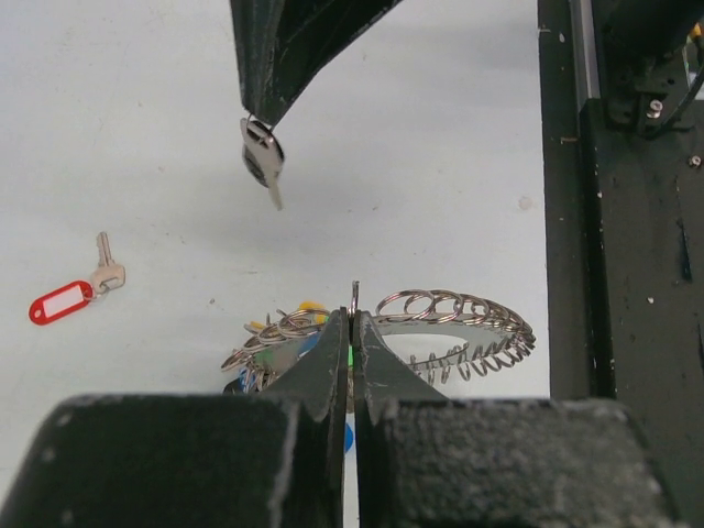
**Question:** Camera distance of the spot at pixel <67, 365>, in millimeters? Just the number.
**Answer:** 307

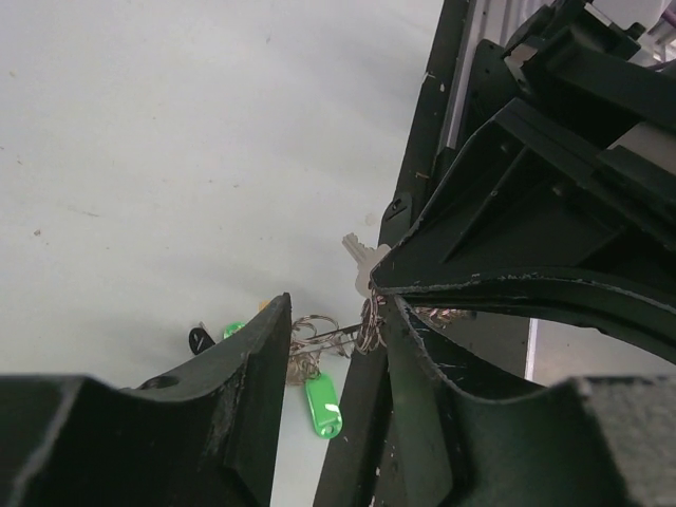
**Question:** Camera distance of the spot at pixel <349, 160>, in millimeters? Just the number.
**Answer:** 390

